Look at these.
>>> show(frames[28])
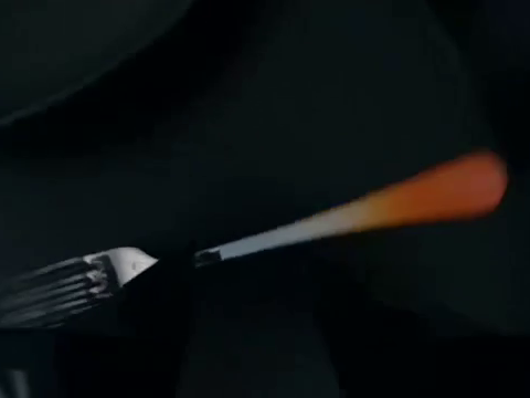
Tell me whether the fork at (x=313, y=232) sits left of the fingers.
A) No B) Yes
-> A
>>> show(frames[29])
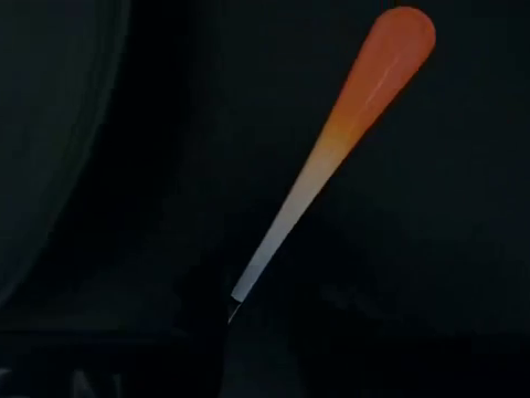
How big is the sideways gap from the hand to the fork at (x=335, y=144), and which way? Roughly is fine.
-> 19 mm to the right
